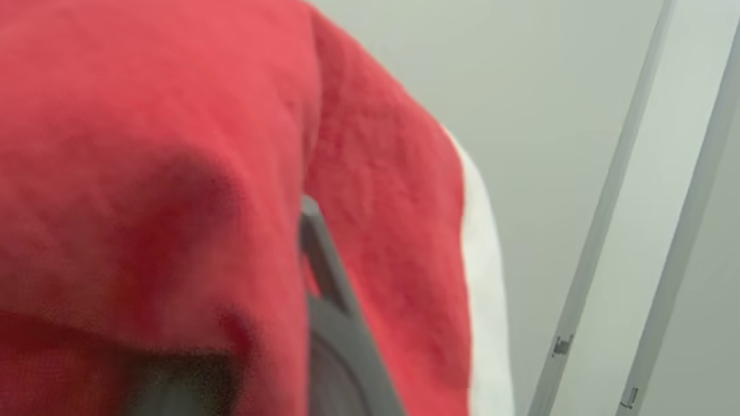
Tell me how far into the scene the spot at (579, 112) sits, measured from the camera. Use millimetres. Number only. 1052
What's the camera's distance to the spot at (502, 82) in millimetres? Number only. 906
Looking at this photo, is the spot at (535, 281) or the spot at (445, 43) farther from where the picture was taken? spot at (535, 281)
The spot at (445, 43) and the spot at (654, 144): distance in millimetres? Number only. 526
How much distance separates the camera from the spot at (609, 87) in millimetres? Number only. 1095
Checking: how far is the spot at (654, 144) from my camera right now in millimetres? Number only. 1163
How far back from the lens is the spot at (682, 364) in millimetres? Number only. 951
Can you measure the spot at (502, 82) to the spot at (682, 364) in millimetres? Number only. 451
